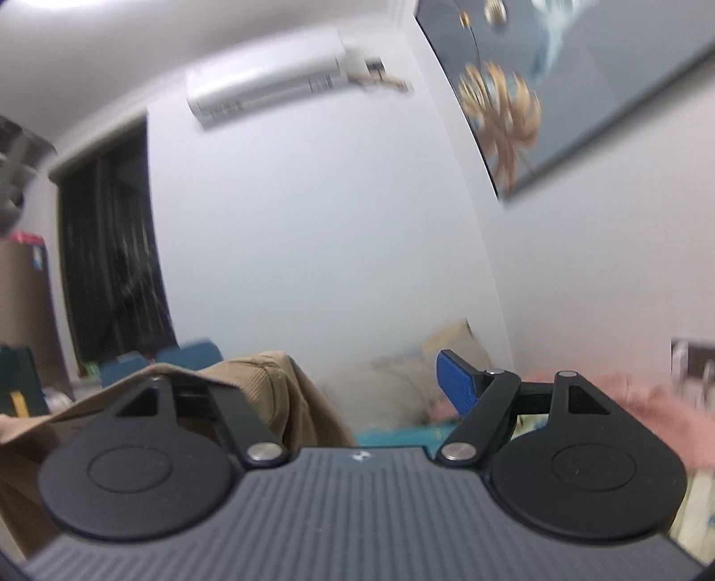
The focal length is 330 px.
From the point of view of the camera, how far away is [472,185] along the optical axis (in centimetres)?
139.1

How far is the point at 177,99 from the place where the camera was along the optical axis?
58.59 inches

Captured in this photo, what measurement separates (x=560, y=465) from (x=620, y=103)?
30.40 inches

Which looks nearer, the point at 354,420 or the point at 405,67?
the point at 354,420

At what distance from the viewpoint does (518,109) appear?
33.04 inches

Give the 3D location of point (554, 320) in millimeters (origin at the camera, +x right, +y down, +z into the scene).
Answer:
(665, 149, 1017)

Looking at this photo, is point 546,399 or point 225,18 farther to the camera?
point 225,18

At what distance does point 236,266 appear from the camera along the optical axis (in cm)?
144.8

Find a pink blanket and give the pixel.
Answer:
[647, 402]

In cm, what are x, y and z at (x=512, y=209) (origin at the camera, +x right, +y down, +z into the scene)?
(54.9, -25.1, 112.1)

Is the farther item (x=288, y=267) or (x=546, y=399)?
(x=288, y=267)

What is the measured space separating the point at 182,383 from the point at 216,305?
1.496 metres

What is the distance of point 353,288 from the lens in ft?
4.775

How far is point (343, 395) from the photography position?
1.231m

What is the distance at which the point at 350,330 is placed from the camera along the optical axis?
143.9 centimetres

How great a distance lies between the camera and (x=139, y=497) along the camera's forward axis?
3.6 cm

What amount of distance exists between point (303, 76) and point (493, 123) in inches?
37.74

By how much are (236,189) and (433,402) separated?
1284mm
